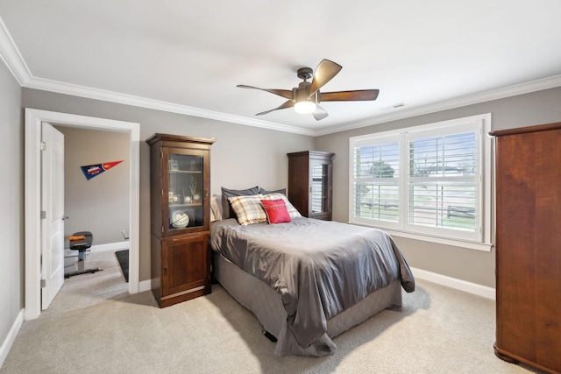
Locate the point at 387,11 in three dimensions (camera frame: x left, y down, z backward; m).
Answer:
(-0.67, -1.10, -1.55)

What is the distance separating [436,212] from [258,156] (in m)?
2.77

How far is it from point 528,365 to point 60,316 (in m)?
4.09

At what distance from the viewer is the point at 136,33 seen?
178 cm

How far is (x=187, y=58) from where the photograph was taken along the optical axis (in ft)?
6.96

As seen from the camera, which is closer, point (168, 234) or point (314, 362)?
point (314, 362)

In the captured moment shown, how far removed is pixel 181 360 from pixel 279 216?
188 centimetres

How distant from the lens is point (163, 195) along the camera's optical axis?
9.11 feet

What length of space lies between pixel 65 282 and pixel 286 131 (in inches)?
157

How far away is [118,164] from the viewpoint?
503cm

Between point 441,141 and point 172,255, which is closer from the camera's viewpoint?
point 172,255

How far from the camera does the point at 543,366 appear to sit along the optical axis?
1.73 m

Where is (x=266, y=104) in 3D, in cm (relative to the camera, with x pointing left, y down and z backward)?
(18, -110, -331)

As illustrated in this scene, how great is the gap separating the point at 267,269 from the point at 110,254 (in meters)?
3.97

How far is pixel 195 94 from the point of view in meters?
2.95

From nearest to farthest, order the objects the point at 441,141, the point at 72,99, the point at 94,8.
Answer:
the point at 94,8 → the point at 72,99 → the point at 441,141

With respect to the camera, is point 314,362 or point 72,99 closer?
point 314,362

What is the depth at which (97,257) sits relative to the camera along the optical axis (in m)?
4.40

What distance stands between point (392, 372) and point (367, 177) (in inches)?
114

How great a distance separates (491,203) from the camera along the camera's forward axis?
2910 millimetres

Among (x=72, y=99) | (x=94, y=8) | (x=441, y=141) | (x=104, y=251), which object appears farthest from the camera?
(x=104, y=251)

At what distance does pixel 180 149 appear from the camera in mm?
2836

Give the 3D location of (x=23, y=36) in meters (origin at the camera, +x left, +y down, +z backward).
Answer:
(1.86, -1.09, -1.79)
